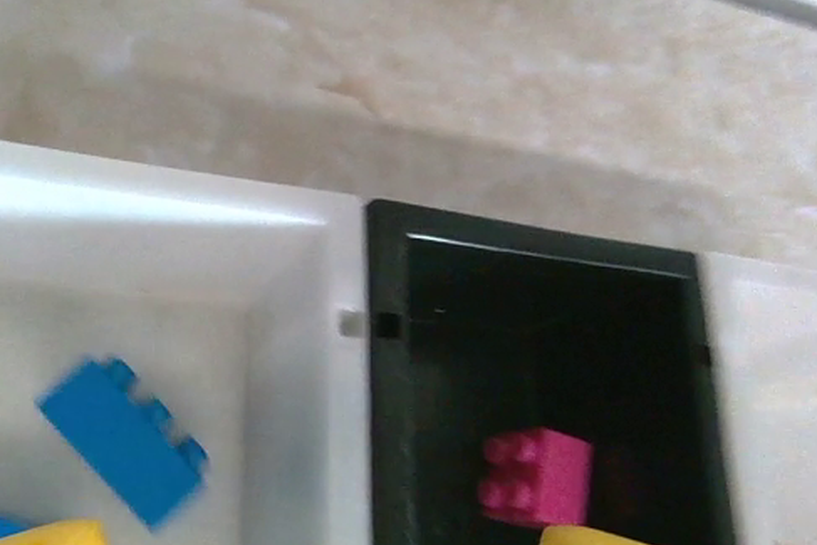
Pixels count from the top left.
After mirroring the image horizontally, which of the two has the larger x coordinate, the pink brick located at x=535, y=487 or the blue brick located at x=121, y=436? the blue brick
If this photo were printed and then turned round through a full circle, which side would the blue brick located at x=121, y=436 be on, right or left? left
Say the pink brick located at x=535, y=487 is blown leftward. Does it drift toward the edge or the middle of the image? the middle
